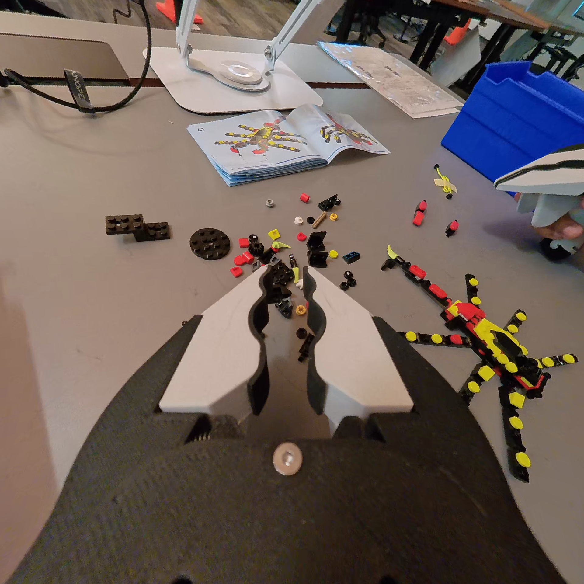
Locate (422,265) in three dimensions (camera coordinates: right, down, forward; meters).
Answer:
(0.136, -0.028, 0.255)

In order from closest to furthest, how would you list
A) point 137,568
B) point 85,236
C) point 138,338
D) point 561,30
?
point 137,568
point 138,338
point 85,236
point 561,30

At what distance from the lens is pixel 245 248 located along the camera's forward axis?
213 millimetres

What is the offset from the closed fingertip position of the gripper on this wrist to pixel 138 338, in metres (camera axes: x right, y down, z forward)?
(-0.098, 0.044, 0.004)

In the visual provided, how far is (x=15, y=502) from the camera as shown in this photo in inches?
4.35

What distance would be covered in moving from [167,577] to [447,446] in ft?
0.190

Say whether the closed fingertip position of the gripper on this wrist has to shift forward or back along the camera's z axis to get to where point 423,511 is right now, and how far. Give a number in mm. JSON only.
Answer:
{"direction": "back", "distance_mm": 109}

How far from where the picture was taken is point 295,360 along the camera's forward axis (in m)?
0.174

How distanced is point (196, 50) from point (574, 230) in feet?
1.798

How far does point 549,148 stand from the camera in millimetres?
325

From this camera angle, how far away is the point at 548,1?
3.937 meters

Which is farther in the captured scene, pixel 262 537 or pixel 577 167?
pixel 577 167

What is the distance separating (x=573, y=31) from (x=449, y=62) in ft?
6.343

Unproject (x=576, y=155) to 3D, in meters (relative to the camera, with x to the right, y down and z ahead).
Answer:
(0.278, -0.133, 0.239)

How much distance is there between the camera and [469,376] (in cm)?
19.7

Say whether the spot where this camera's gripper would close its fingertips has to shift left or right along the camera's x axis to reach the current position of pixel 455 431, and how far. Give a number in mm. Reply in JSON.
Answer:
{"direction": "right", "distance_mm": 39}

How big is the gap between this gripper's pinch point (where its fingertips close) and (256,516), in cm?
12.2

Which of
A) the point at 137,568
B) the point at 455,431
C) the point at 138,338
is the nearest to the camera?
the point at 137,568

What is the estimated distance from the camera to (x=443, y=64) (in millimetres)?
2449

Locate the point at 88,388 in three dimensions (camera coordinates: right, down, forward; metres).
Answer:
(-0.114, 0.054, 0.138)

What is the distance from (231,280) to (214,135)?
191 mm

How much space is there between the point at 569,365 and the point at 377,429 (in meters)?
0.295

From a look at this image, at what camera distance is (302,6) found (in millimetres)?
312

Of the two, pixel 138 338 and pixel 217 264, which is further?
pixel 217 264

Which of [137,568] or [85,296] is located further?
[85,296]

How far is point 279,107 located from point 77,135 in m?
0.245

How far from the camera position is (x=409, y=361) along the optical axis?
7.6 centimetres
